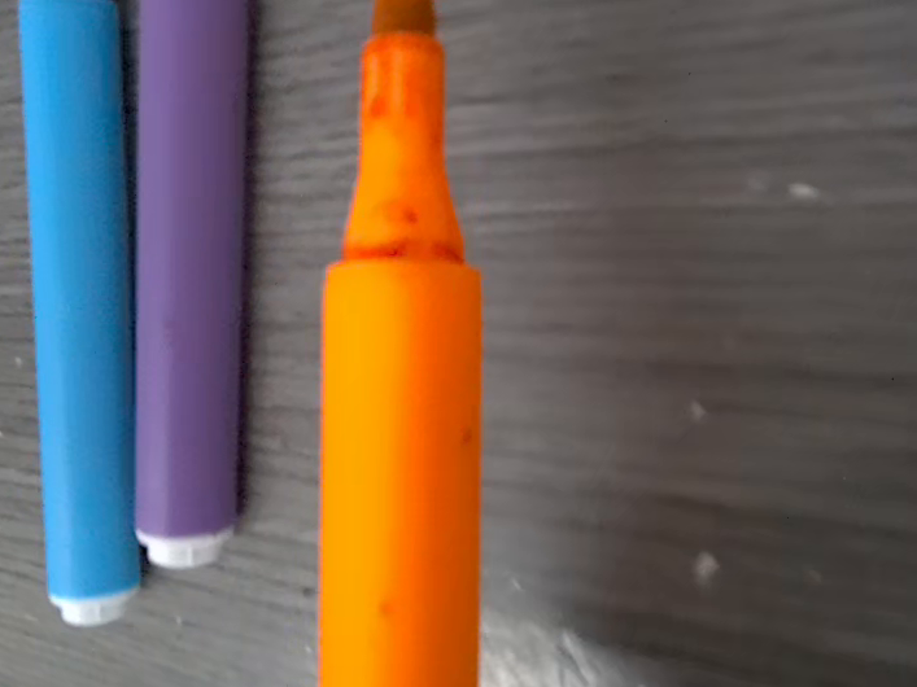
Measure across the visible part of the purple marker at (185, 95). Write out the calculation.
Physical size: about 1.5 cm
Edges: (138, 94), (247, 97)
Size in the image = sqrt((247 - 138)^2 + (97 - 94)^2) = 109 px
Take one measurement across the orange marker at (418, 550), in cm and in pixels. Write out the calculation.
Physical size: about 1.4 cm
Edges: (319, 550), (477, 551)
Size in the image = sqrt((477 - 319)^2 + (551 - 550)^2) = 158 px
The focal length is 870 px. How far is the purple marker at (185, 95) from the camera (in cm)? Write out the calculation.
Depth = focal length * physical size / size in the image = 870 * 1.5 / 109 = 12.0 cm
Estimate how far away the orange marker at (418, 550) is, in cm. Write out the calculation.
Depth = focal length * physical size / size in the image = 870 * 1.4 / 158 = 7.7 cm
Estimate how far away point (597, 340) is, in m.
0.10
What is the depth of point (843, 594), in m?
0.09
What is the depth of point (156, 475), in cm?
13.1
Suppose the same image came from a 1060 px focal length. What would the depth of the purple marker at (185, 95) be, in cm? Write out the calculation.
Depth = focal length * physical size / size in the image = 1060 * 1.5 / 109 = 14.6 cm
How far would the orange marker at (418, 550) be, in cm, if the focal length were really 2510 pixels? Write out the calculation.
Depth = focal length * physical size / size in the image = 2510 * 1.4 / 158 = 22.2 cm
